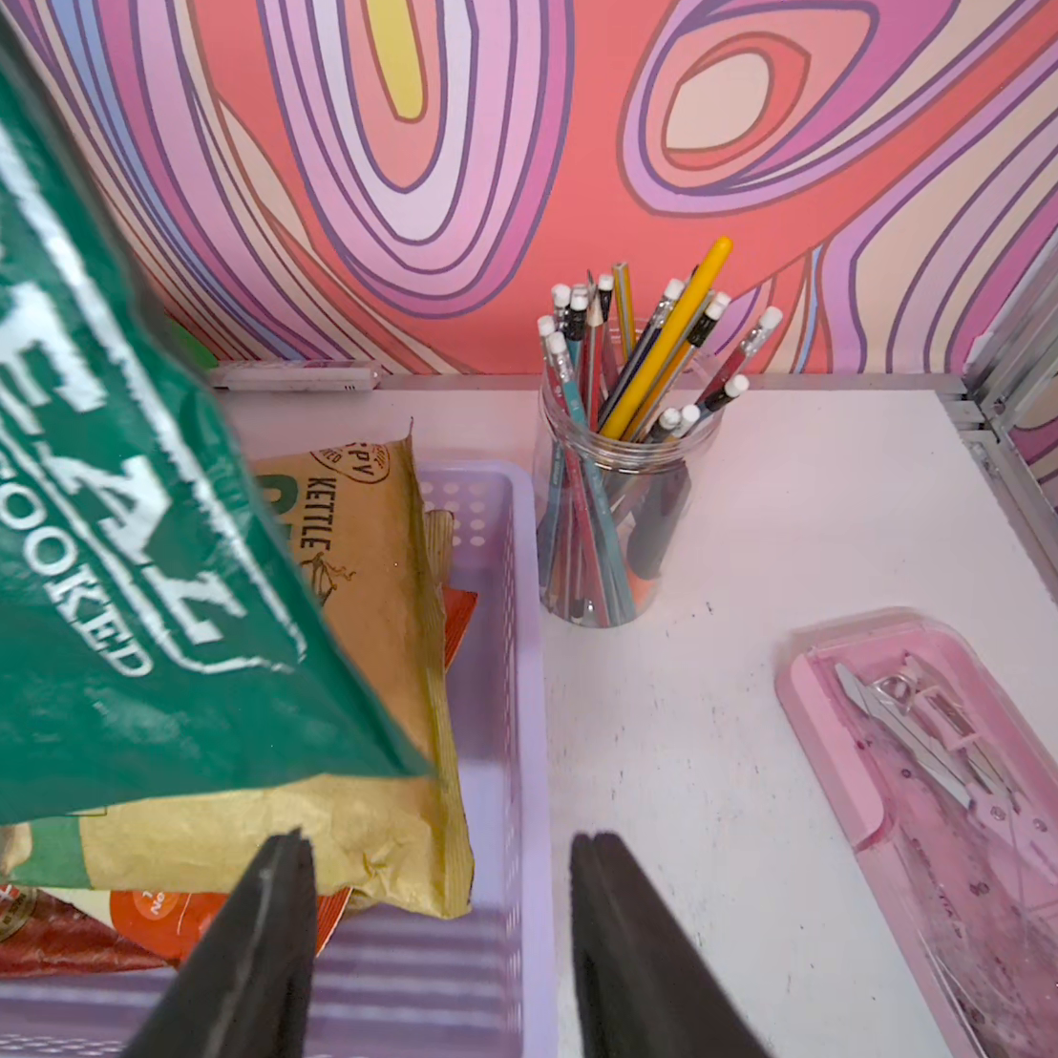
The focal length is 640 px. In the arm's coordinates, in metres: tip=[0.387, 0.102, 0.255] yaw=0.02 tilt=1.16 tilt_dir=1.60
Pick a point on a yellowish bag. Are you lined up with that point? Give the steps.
Yellowish bag: at (386, 827)
Spot straight below the gripper: (474, 1014)
Error right in the picture ≈ -0.030 m
Error up in the picture ≈ 0.043 m
Picture right, in the arm's axes = (cos(yaw), sin(yaw)) = (cos(0.02), sin(0.02)) = (1.000, 0.020)
Picture up, in the arm's axes = (-sin(yaw), cos(yaw)) = (-0.020, 1.000)
Move = error right * picture right + error up * picture up = -0.030 * (1.000, 0.020) + 0.043 * (-0.020, 1.000) = (-0.031, 0.042) m
Goal = tip + move = (0.387, 0.102) + (-0.031, 0.042) = (0.356, 0.144) m
Length of the move = sqrt((-0.031)^2 + 0.042^2) = 0.052 m
Lined up (within 0.02 m)? 0.052 >= 0.02, so no
